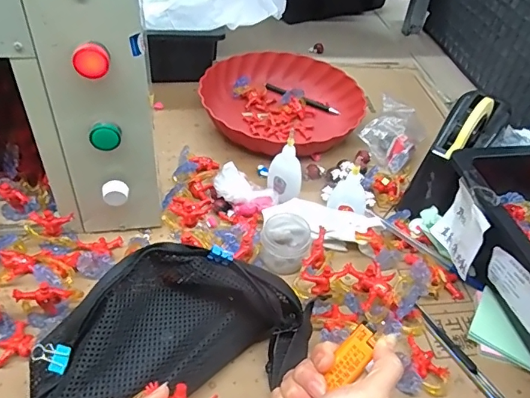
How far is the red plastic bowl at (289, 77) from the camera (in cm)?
72.2
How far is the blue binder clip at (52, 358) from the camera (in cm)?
35.1
